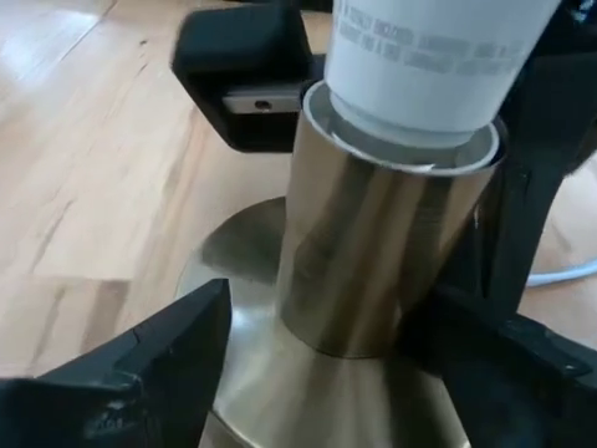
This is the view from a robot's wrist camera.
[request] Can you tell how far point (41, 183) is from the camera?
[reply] The depth is 17.0 centimetres.
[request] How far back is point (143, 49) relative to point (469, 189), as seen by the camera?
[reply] Approximately 20.3 centimetres.
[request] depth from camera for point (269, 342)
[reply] The camera is 11.7 centimetres from point (269, 342).
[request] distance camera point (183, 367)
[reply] 7.0 centimetres from the camera.
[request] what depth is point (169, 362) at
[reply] Approximately 6.4 centimetres.
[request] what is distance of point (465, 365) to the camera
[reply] It's roughly 8.5 centimetres from the lens.
